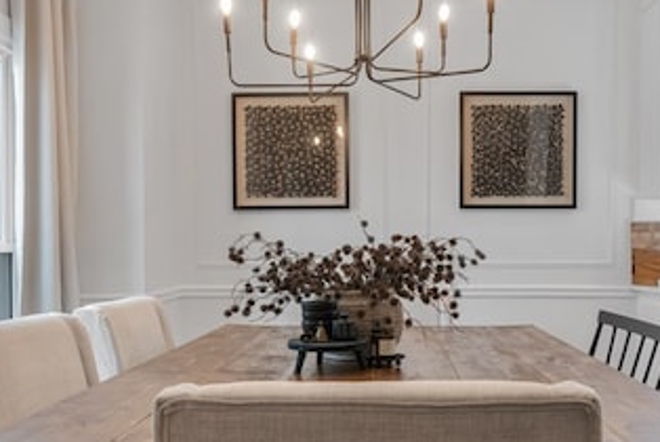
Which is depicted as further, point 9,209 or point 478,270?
point 478,270

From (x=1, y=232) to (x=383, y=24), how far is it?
2.19 m

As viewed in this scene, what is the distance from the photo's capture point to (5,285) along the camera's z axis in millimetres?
3448

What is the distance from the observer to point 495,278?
418 cm

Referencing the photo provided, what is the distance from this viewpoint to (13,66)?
3376 millimetres

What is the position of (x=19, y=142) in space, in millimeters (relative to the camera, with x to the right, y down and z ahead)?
(-1310, -338, 3364)

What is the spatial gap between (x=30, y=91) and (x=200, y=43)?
3.72 feet

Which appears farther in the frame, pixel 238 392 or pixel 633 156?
pixel 633 156

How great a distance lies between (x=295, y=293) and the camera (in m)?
1.96

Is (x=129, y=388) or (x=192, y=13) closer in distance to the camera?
(x=129, y=388)

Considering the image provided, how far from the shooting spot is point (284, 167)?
4.24 m

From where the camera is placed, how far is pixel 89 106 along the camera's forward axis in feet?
12.3

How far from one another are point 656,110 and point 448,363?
237 cm

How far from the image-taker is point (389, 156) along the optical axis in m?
4.20

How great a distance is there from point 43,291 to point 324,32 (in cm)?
198

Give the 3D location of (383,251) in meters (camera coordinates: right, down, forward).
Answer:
(0.14, 0.08, 1.95)

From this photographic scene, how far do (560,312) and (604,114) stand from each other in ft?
3.63

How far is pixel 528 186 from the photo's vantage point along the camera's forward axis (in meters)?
4.13

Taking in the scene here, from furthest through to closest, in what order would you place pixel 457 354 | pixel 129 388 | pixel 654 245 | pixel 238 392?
pixel 654 245 → pixel 457 354 → pixel 129 388 → pixel 238 392

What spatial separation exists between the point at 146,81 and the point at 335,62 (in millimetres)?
1053

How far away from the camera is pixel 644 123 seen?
3.97 metres

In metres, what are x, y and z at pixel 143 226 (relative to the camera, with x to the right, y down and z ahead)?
(-0.86, 0.02, 3.68)

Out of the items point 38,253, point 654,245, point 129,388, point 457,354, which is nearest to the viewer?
point 129,388
